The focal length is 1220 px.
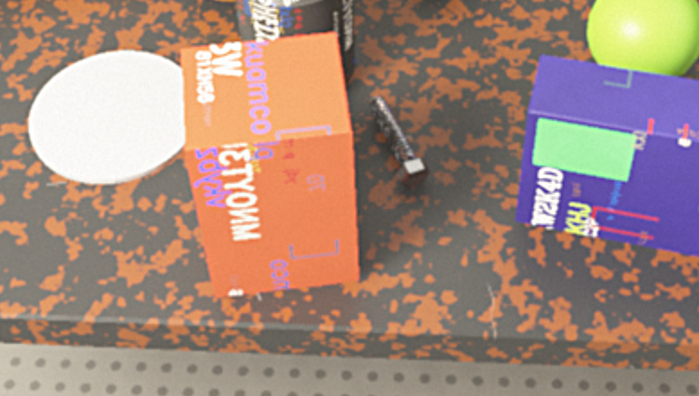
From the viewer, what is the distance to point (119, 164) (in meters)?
0.700

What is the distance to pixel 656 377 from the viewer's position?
1.491m

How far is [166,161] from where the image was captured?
702 mm

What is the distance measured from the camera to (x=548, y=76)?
2.009 feet

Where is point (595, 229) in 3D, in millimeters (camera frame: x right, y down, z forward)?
(132, 17, 659)

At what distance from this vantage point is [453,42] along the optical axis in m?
0.756

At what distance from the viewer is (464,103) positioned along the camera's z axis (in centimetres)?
72.5

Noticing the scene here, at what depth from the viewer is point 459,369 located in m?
1.505

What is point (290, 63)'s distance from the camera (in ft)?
1.905
